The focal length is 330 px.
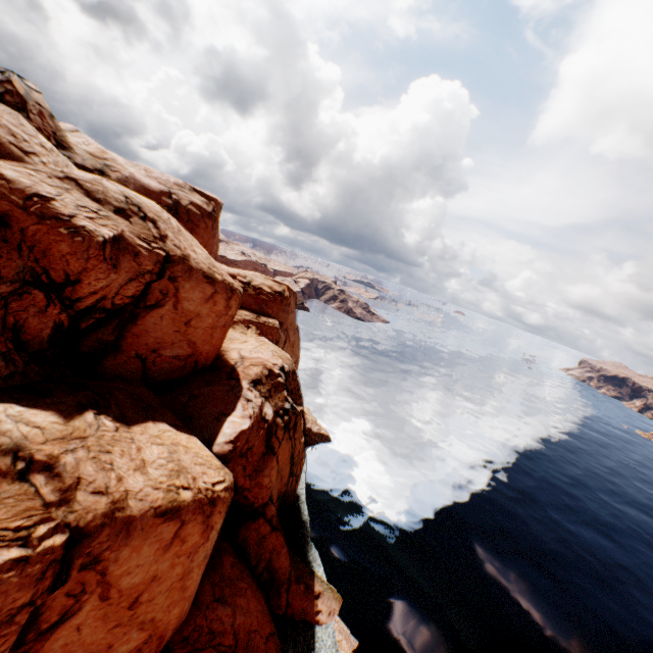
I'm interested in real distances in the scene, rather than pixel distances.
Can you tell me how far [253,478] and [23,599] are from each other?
14.4 metres

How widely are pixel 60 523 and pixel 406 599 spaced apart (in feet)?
99.7

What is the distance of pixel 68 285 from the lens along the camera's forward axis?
17.0 meters

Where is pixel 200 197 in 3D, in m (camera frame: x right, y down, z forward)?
(-12.19, -12.49, 31.59)

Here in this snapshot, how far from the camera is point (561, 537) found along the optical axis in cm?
4544

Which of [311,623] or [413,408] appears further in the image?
[413,408]

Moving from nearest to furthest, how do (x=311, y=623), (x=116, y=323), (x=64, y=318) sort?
(x=64, y=318), (x=116, y=323), (x=311, y=623)

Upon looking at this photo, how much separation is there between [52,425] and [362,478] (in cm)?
3816

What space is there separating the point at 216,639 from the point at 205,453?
10004 millimetres

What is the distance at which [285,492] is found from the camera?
33000mm

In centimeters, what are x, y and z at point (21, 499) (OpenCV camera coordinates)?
(-1046, 594, 1121)

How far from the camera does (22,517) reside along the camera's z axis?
11.0 meters

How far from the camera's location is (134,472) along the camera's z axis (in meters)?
14.7

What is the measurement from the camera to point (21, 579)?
397 inches

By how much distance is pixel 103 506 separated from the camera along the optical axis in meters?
12.9

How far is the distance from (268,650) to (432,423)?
52.9m

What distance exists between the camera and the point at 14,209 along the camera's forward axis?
1553 cm

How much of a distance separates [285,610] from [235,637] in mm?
6133

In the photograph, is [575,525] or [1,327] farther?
[575,525]

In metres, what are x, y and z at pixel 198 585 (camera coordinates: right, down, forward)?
(-7.27, 14.69, 18.55)

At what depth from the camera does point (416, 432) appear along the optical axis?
61438 mm

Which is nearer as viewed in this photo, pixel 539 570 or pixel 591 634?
pixel 591 634

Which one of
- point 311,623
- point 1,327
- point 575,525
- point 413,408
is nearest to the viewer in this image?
point 1,327
